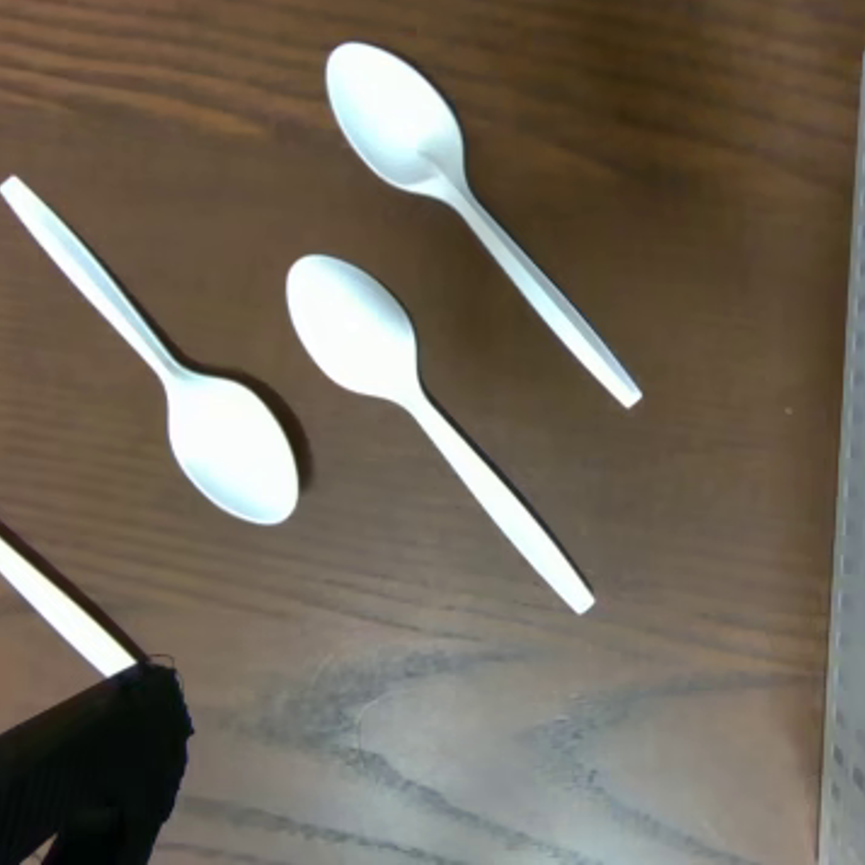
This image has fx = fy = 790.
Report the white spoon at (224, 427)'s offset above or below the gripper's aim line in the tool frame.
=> Down by 5.5 cm
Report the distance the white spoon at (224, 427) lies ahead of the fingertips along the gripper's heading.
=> Around 19.0 cm
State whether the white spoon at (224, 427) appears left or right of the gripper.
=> Left
